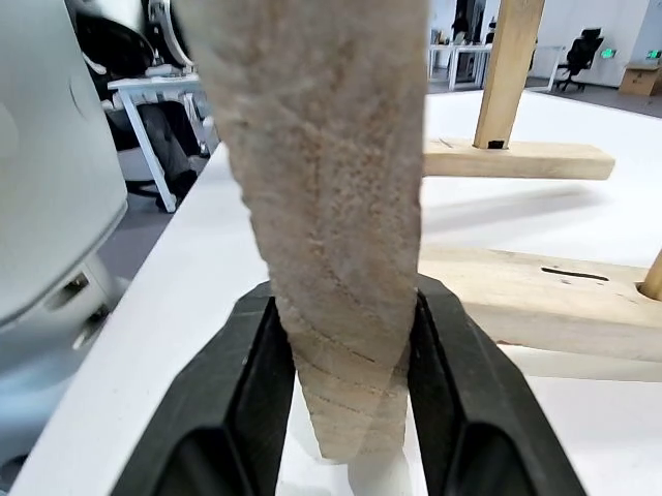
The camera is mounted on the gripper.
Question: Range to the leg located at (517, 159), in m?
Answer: About 0.275 m.

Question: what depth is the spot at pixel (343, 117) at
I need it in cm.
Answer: About 5.1 cm.

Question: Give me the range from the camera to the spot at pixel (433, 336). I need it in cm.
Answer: About 6.4 cm.

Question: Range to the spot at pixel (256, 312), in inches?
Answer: About 2.7 in.

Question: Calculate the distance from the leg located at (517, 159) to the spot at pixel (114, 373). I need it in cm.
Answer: About 32.6 cm.

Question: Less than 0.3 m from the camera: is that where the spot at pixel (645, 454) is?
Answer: Yes.

